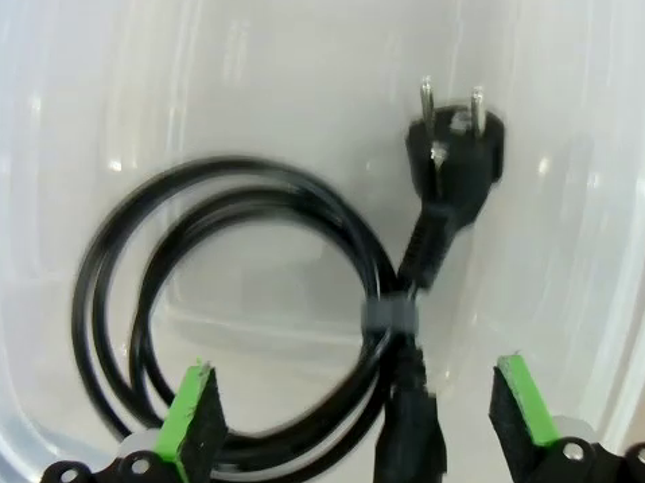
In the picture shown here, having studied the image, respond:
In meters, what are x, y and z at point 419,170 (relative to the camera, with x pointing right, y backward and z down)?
(0.034, -0.167, -0.025)

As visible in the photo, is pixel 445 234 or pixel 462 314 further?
pixel 462 314

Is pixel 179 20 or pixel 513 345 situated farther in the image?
pixel 513 345

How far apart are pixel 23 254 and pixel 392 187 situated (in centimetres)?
19.7

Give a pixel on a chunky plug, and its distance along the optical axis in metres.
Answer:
(455, 155), 0.160 metres

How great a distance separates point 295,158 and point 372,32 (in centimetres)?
6.4

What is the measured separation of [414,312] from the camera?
6.24 inches

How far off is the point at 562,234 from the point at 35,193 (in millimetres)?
267

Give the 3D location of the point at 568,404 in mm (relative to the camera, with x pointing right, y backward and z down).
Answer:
(133, -232, 89)

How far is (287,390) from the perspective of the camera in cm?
21.7

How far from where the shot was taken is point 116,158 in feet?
0.714

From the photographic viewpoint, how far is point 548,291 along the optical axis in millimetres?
222

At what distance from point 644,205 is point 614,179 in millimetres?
23

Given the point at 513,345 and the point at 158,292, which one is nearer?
the point at 158,292

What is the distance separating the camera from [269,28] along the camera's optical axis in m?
0.199

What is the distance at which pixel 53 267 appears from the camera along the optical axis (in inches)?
9.12

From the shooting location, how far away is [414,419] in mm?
140

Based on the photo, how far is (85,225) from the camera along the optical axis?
0.226 metres
